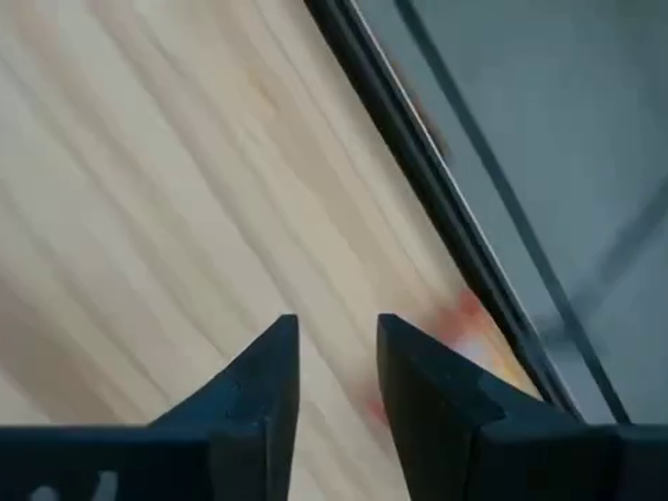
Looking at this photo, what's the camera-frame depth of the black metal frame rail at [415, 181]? Roughly 35.2 cm from the viewpoint.
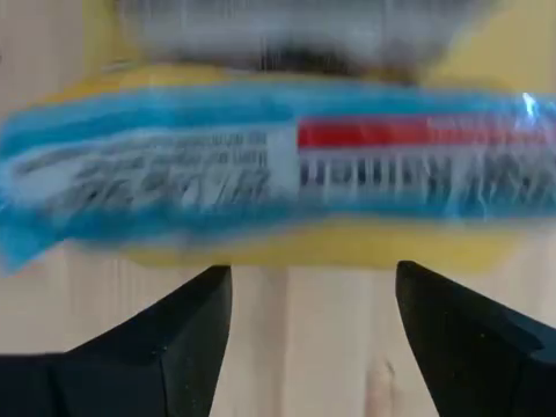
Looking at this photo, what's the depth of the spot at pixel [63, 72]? Roughly 15.4 cm from the viewpoint.
